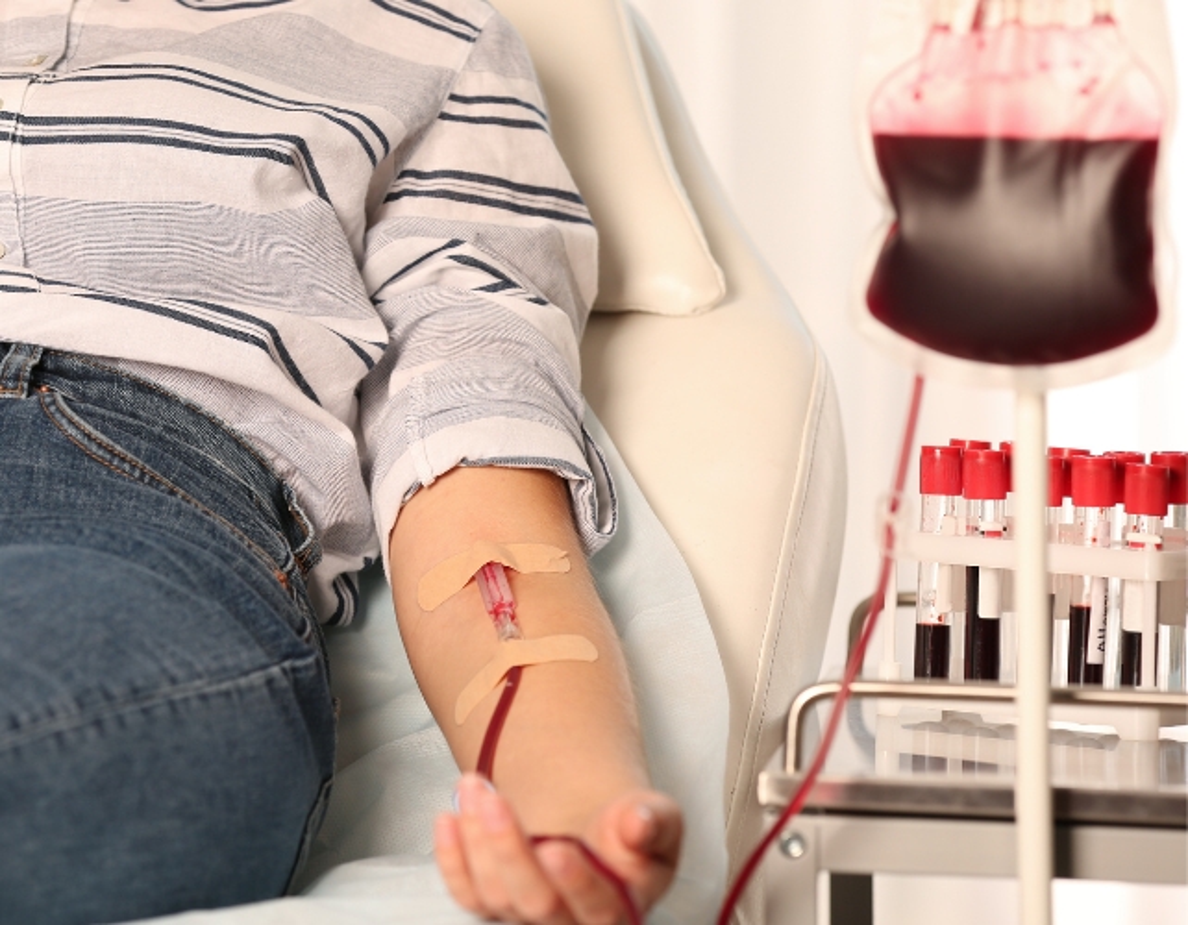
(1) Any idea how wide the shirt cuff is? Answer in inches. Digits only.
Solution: 4.0
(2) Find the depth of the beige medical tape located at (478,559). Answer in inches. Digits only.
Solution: 34.4
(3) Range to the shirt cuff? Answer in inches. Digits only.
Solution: 36.0
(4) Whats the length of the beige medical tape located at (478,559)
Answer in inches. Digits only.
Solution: 2.6
